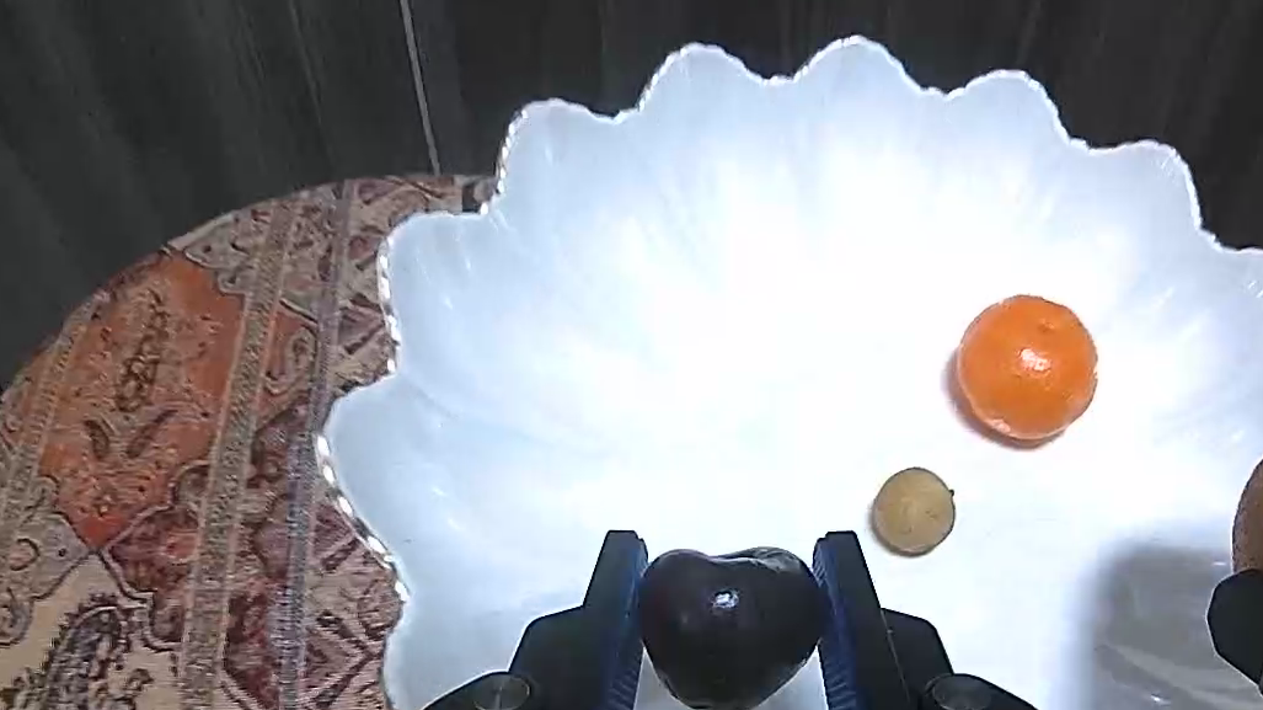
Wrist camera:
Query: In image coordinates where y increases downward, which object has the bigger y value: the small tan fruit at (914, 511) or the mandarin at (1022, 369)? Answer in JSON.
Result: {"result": "the small tan fruit"}
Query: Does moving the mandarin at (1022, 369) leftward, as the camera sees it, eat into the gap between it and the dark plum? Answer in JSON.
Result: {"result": "yes"}
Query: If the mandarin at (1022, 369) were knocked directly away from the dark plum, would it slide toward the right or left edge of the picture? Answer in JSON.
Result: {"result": "right"}
